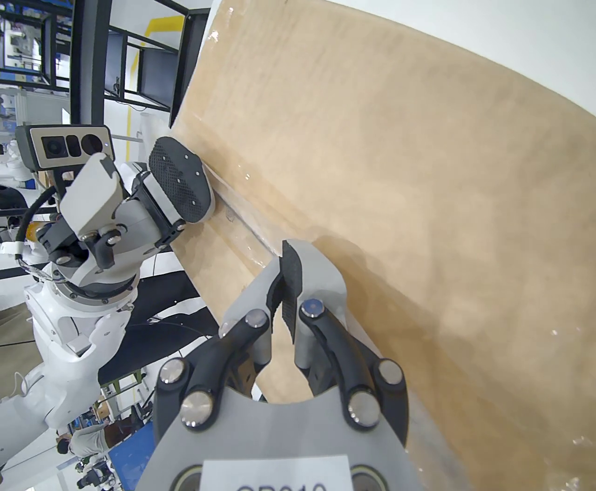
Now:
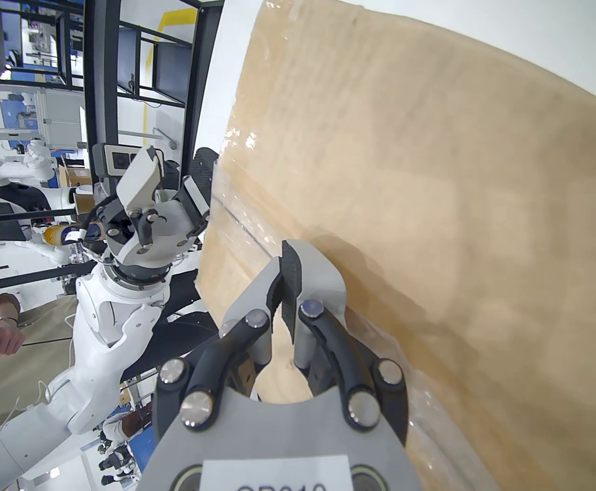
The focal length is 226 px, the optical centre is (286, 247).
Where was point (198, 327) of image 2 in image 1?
[182, 327]
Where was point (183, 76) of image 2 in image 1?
[168, 81]
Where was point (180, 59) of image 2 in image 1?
[166, 64]
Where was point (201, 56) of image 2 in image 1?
[187, 62]
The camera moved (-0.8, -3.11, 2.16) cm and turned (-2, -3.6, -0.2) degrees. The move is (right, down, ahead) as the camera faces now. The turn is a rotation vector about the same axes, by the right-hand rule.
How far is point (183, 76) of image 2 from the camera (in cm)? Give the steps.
Same point in image 1: (168, 81)
Lens distortion: too large to triangulate
Depth ≈ 137.3 cm
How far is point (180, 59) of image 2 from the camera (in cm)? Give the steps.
Same point in image 1: (166, 64)
Lens distortion: too large to triangulate
Depth ≈ 135.5 cm
